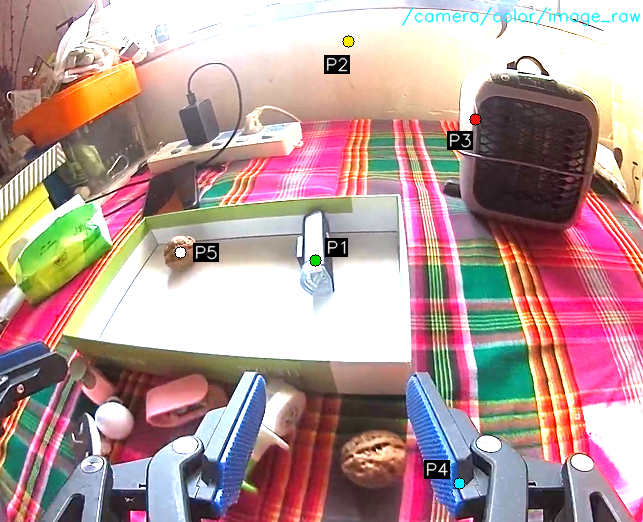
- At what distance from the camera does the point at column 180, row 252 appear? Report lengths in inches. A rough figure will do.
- That's 10 inches.
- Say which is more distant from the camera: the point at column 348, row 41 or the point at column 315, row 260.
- I'd go with the point at column 348, row 41.
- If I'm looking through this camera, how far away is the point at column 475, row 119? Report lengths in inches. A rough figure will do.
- The depth is 9 inches.
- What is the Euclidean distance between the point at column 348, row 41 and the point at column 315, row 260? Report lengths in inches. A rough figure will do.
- roughly 17 inches
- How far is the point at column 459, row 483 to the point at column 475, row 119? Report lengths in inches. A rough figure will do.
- That's roughly 10 inches.
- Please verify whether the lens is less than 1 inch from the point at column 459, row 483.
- no
